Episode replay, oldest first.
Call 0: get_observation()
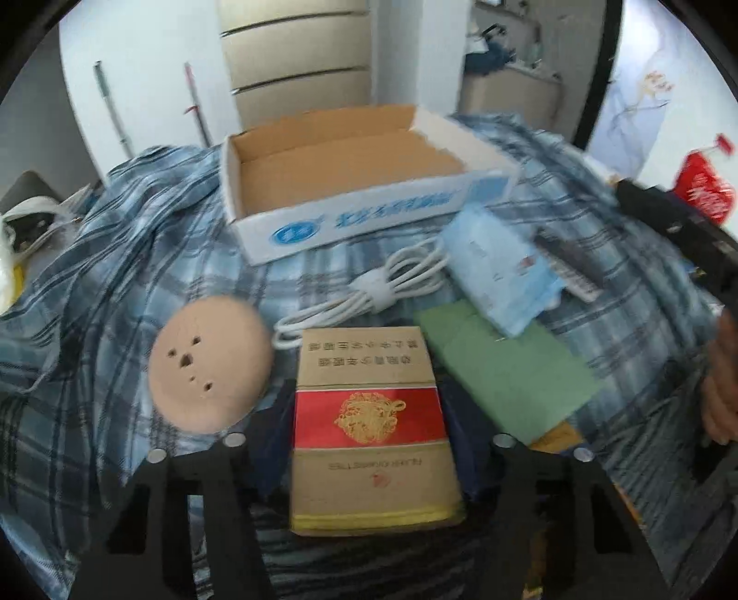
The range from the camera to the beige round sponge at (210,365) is 5 in.
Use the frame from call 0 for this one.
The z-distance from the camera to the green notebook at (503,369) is 5 in.
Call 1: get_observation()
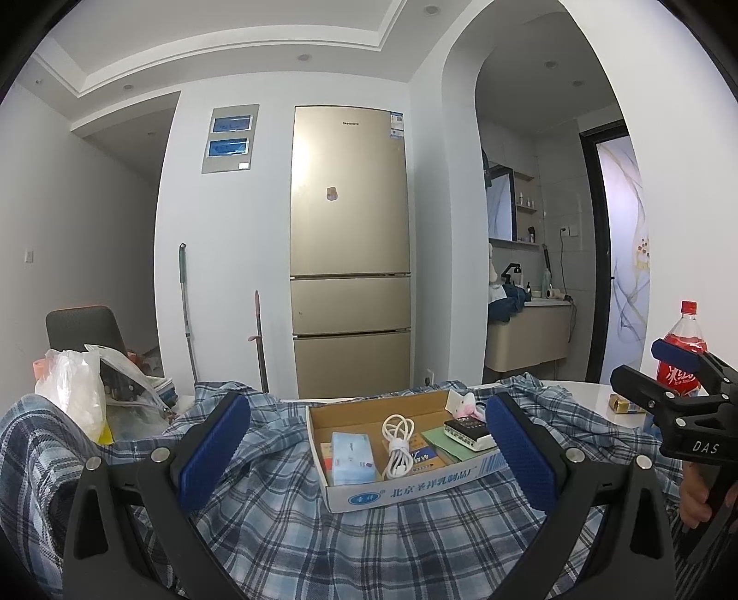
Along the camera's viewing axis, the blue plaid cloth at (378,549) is 7 in out.
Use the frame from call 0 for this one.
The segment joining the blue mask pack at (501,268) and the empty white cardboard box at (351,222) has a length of 4 in.
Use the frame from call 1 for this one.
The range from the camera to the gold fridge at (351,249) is 46 in.
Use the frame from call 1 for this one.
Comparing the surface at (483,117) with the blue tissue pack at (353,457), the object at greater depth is the surface at (483,117).
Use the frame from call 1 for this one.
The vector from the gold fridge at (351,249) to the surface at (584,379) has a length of 77 in.
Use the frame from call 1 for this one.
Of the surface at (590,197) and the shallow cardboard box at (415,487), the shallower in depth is the shallow cardboard box at (415,487).
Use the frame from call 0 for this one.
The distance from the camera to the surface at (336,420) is 4 in.
